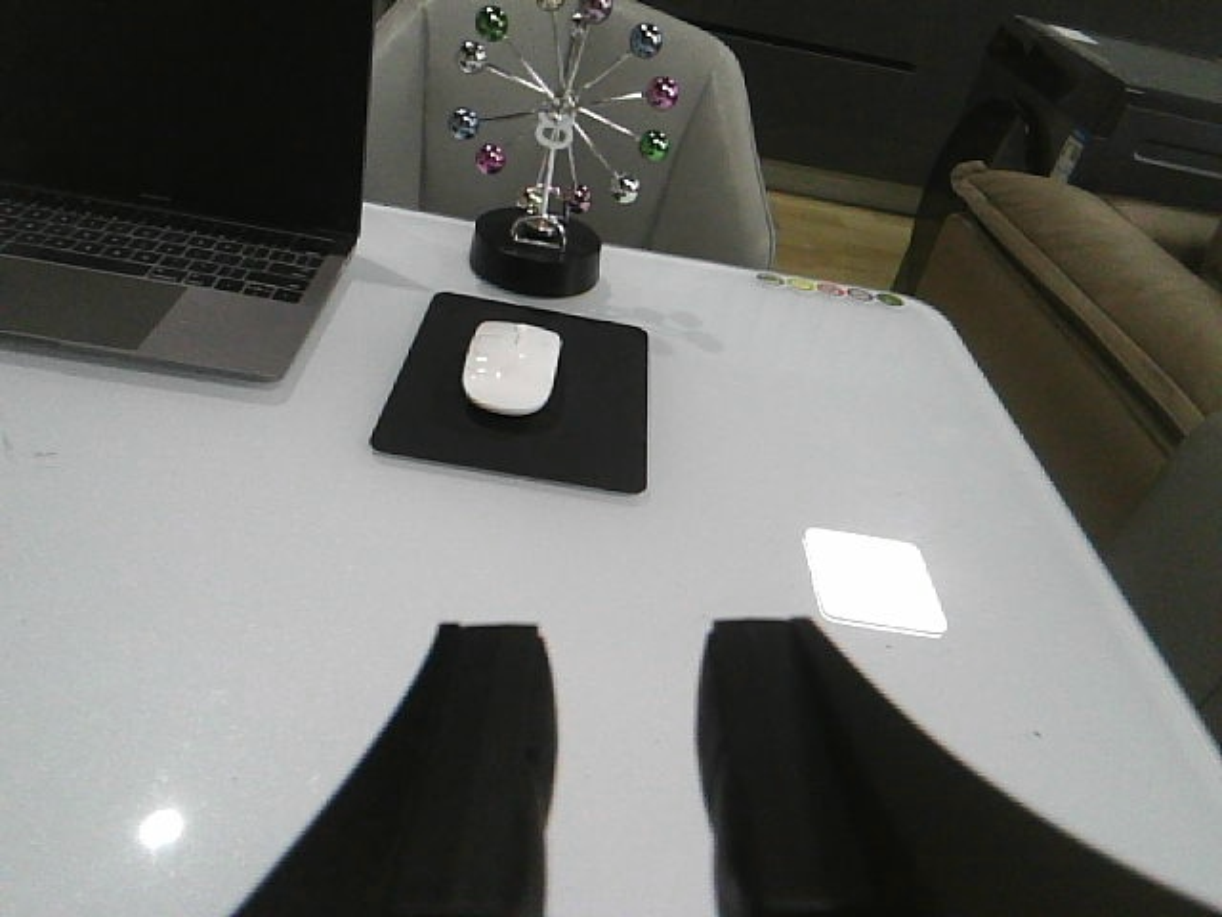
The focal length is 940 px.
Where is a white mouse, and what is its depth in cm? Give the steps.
Position in the image: (510, 363)
Opposite edges: (467, 359), (555, 377)
Apparent span = √((555 - 467)² + (377 - 359)²) = 90 px
Real span ≈ 5.7 cm
Distance from the camera = focal length × real span / apparent span = 940 × 5.7 / 90 = 59.5 cm
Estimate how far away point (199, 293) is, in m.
0.628
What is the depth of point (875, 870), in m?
0.068
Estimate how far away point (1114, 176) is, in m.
1.670
